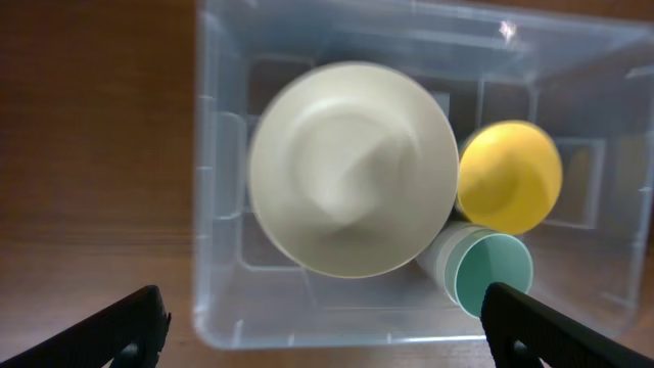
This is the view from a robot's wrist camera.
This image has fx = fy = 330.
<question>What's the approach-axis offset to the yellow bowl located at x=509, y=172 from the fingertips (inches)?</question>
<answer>about 10.9in</answer>
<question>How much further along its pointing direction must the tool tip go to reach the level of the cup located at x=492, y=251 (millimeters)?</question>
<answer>about 172mm</answer>
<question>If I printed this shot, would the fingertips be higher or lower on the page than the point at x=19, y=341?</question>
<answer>higher</answer>
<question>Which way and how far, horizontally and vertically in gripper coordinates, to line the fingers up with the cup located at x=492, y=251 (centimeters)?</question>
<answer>right by 14.8cm, then down by 11.4cm</answer>
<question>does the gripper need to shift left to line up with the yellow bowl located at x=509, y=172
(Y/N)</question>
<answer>N</answer>
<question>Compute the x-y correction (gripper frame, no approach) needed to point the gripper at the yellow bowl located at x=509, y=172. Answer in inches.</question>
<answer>right by 8.2in, then down by 3.2in</answer>
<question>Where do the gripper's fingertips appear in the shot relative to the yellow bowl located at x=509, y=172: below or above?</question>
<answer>below</answer>
